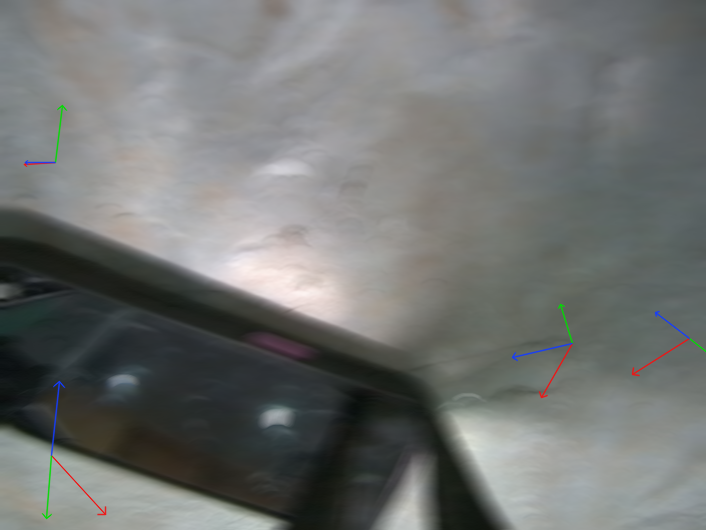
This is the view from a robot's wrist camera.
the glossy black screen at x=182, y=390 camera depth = 4 inches
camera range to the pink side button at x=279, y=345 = 4 inches
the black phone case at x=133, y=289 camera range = 4 inches
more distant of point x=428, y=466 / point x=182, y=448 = Point x=182, y=448
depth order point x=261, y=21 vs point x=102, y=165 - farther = Point x=102, y=165
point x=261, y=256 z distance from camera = 4 inches
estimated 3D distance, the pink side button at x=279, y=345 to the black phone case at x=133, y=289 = 2 inches
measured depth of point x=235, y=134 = 3 inches
